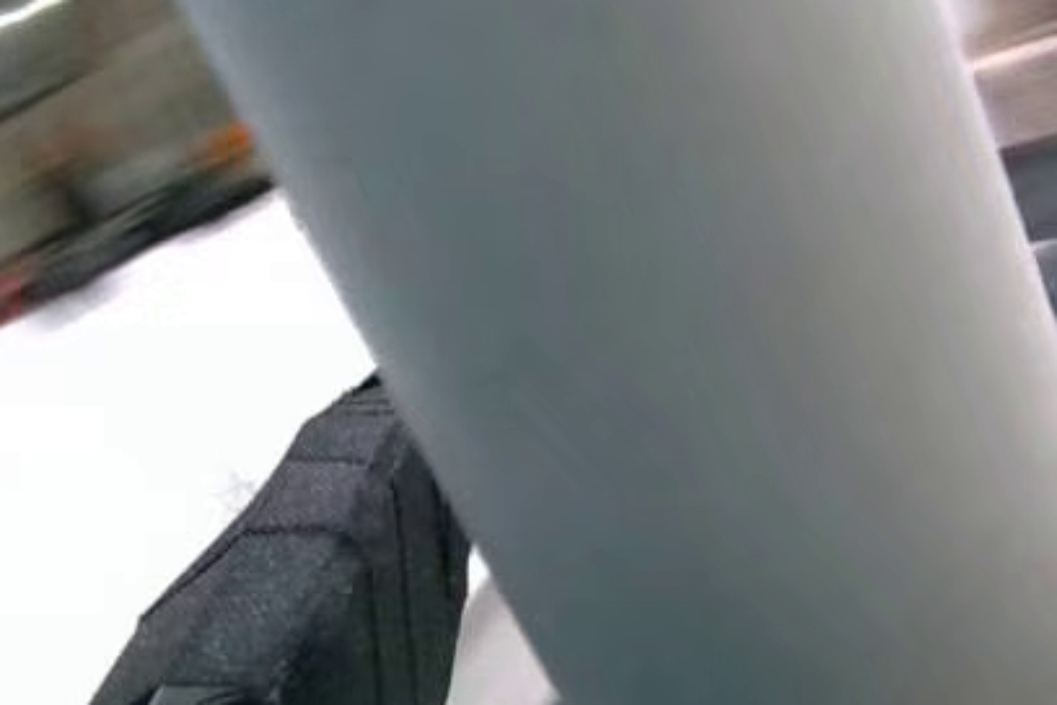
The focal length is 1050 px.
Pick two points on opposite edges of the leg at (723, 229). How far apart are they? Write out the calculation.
Actual span ≈ 4.1 cm
Opposite edges: (397, 407), (973, 94)
Apparent span = √((973 − 397)² + (407 − 94)²) = 656 px
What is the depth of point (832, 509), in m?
0.06
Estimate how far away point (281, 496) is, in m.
0.07
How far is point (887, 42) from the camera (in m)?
0.06
